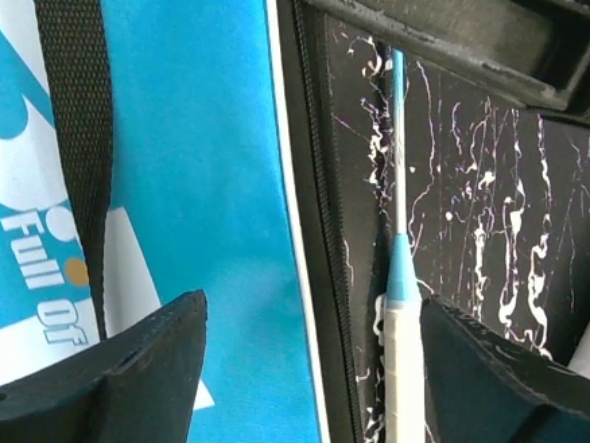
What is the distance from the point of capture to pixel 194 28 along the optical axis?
155 millimetres

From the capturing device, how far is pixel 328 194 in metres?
0.16

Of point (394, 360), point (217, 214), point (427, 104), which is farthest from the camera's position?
point (427, 104)

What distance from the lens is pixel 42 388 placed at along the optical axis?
80mm

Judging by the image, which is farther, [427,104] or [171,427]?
[427,104]

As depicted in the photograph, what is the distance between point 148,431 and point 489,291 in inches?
14.19

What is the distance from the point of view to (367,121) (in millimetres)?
352

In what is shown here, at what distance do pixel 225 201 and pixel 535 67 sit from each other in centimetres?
10.0

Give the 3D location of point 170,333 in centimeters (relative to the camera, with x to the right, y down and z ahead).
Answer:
(-2.7, 2.4, 11.4)

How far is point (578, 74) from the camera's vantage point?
134mm

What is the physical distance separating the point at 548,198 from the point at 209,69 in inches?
15.37

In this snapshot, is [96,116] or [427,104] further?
[427,104]

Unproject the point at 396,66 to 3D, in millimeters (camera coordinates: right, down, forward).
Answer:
(70, -105, 358)

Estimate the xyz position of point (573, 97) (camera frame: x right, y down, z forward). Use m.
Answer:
(0.073, -0.032, 0.135)

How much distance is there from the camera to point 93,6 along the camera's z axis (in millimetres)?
166

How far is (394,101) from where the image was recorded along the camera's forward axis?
0.35m

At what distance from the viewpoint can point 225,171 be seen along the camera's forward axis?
16.7 centimetres

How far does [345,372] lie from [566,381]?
111 mm

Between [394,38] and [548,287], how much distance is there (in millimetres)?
380

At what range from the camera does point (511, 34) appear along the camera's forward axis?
144mm

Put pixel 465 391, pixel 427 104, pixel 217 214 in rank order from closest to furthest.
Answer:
pixel 465 391
pixel 217 214
pixel 427 104

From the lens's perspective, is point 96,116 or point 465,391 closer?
point 465,391

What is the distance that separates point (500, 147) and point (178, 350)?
37.1 cm
